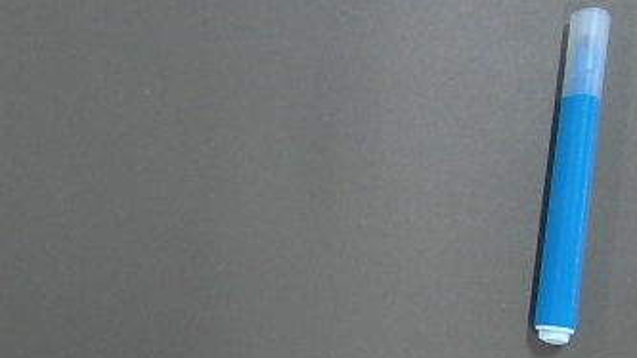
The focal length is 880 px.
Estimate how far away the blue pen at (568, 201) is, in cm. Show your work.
Physical span ~ 13.4 cm
Endpoints: (554, 343), (589, 8)
Span in pixels = sqrt((589 - 554)**2 + (343 - 8)**2) = 337 px
Depth = focal length * physical span / span in pixels = 880 * 13.4 / 337 = 35.0 cm
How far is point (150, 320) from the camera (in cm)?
35.4
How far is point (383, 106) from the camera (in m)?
0.360
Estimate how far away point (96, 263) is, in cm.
35.6
